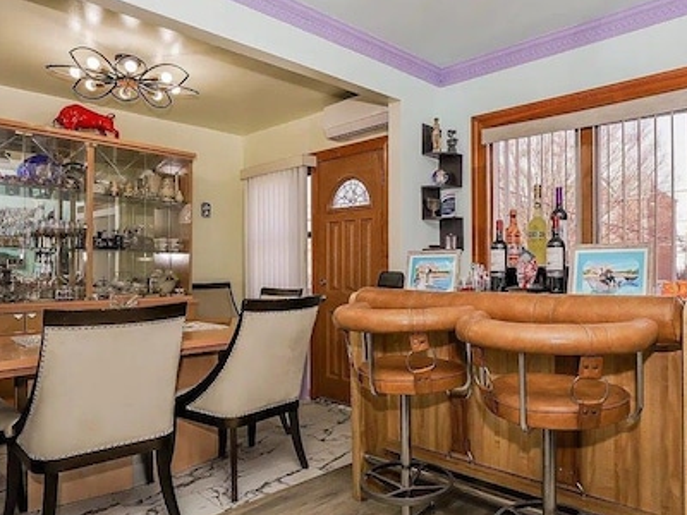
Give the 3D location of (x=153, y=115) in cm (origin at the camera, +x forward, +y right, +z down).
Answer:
(506, -173, -133)

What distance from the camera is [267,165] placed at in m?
5.13

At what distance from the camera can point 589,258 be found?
6.34 ft

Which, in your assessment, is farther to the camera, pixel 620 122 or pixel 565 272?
pixel 620 122

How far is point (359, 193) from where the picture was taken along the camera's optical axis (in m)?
4.39

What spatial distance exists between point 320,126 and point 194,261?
1.89m

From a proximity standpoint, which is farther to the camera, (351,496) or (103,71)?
(103,71)

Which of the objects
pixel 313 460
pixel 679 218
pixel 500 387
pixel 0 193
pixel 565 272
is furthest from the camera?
pixel 0 193

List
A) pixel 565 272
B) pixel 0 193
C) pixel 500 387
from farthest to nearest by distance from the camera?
pixel 0 193
pixel 565 272
pixel 500 387

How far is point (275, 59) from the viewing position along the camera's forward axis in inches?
115

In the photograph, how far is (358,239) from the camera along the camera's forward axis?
438cm

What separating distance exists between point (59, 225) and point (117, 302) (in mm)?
1237

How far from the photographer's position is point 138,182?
15.6 feet

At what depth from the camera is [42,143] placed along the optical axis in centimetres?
429

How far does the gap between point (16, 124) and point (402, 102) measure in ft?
9.28

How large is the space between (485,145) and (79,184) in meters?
3.22

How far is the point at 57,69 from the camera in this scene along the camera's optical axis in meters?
3.18

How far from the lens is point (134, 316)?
7.26 feet

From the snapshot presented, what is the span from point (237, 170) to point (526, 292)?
428 cm

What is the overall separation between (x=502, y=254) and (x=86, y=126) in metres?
3.55

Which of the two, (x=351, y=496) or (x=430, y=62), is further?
(x=430, y=62)

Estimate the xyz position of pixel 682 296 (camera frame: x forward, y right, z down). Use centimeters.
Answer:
(163, 118, 13)

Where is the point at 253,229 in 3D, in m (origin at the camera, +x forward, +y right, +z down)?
(5.43, -0.89, -0.29)
